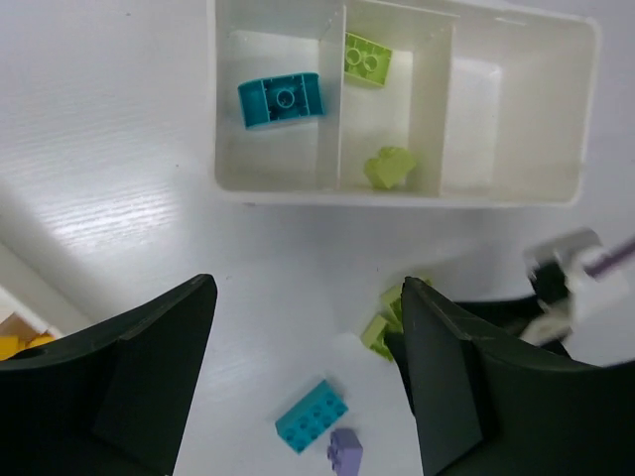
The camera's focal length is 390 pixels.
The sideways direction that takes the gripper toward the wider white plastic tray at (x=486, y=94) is right.
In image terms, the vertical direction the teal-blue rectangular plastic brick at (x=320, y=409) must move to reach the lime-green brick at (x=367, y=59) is up.
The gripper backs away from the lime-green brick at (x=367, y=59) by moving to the left.
